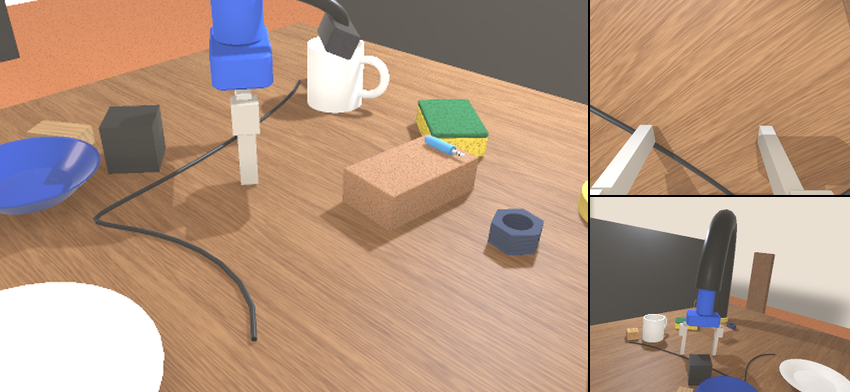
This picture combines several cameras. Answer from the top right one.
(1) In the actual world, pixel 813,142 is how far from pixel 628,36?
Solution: Around 17.0 centimeters.
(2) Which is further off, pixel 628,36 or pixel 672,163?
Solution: Probably pixel 672,163.
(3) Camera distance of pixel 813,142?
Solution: Somewhere near 14.9 centimeters.
